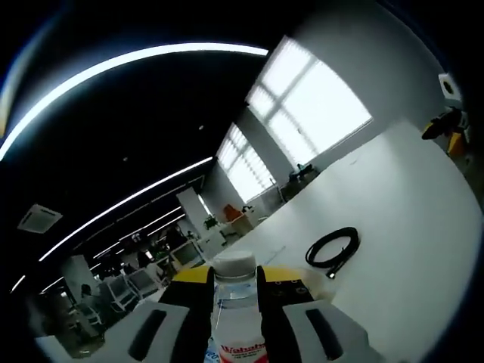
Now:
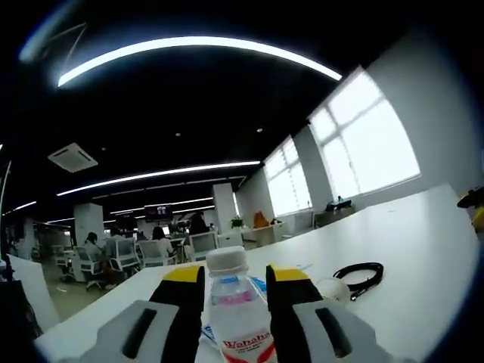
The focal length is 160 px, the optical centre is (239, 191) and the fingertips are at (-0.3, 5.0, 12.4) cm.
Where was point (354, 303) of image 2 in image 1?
[333, 281]
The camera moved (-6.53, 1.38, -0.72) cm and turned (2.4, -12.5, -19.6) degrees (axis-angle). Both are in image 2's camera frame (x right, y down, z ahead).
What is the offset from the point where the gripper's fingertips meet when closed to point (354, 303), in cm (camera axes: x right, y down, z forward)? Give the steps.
Same point in image 1: (333, 281)
Lens distortion: too large to triangulate
Depth ≈ 17.9 cm
Right of the camera ≈ 21.0 cm
Down from the camera ≈ 20.5 cm
Offset = (right, down, depth) − fingertips = (21.0, 20.5, 17.9) − (-0.3, 5.0, 12.4) = (21.3, 15.5, 5.5) cm
If I closed now, would that point be between the fingertips? no
